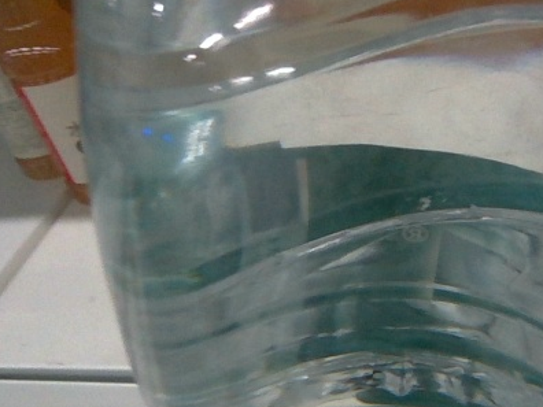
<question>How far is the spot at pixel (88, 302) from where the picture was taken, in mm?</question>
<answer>379 mm</answer>
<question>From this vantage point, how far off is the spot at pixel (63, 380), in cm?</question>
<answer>33.4 cm</answer>
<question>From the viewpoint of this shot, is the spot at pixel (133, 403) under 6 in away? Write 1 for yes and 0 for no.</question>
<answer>0</answer>
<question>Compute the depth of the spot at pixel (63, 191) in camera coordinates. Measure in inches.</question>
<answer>19.6 in</answer>
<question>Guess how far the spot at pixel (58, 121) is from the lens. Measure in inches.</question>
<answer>16.1 in</answer>
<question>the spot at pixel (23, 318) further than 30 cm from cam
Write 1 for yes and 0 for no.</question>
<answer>1</answer>
